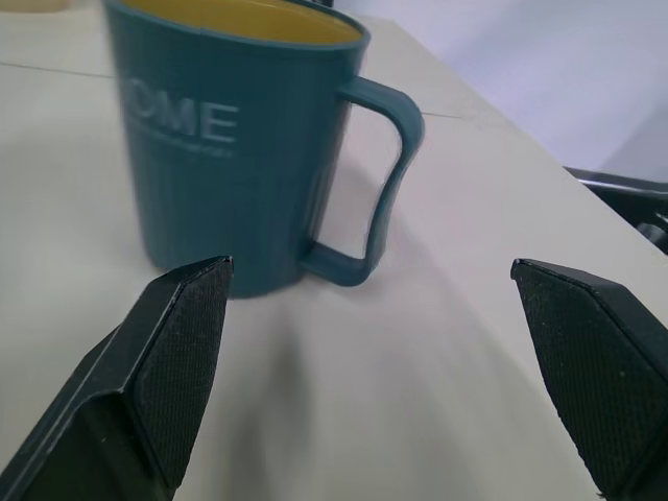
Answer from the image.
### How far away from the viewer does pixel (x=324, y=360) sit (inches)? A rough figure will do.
Roughly 6 inches.

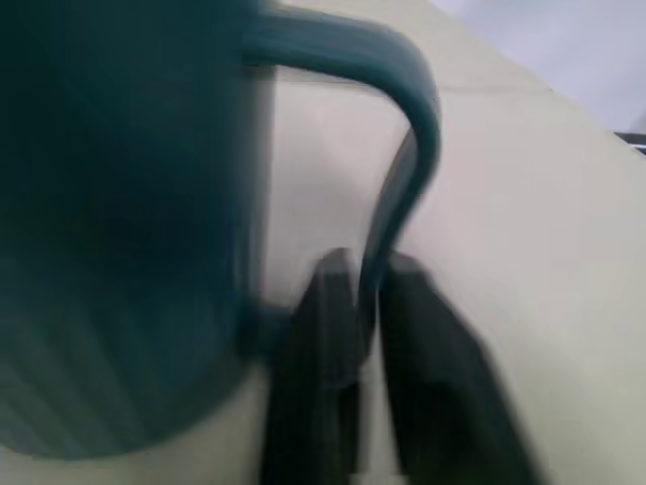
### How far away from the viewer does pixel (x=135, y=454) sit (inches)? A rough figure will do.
Roughly 3 inches.

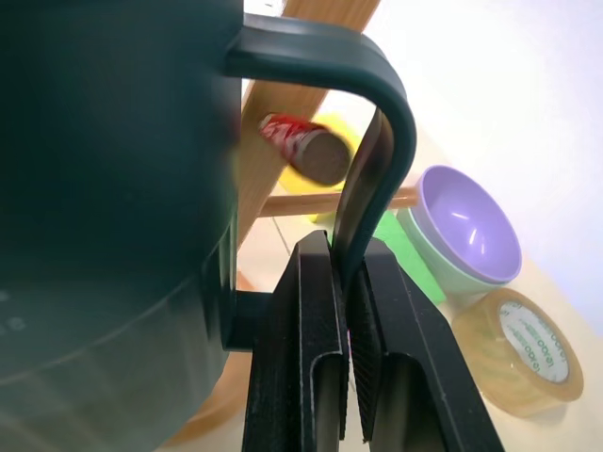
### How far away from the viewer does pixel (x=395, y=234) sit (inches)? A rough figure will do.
Roughly 14 inches.

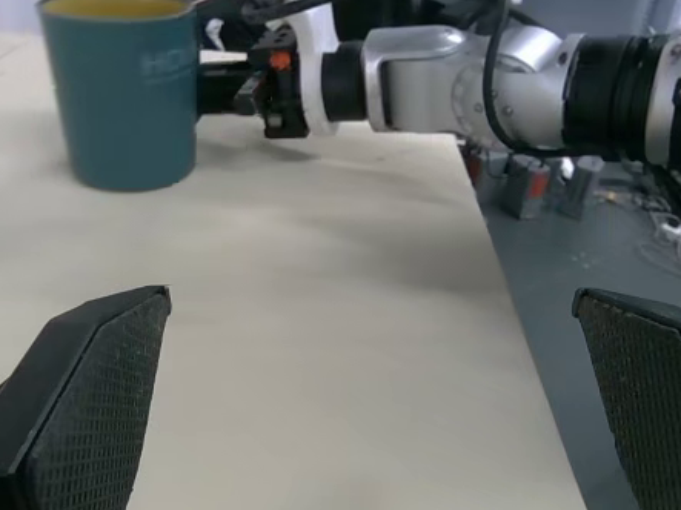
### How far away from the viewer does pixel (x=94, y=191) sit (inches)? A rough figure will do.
Roughly 14 inches.

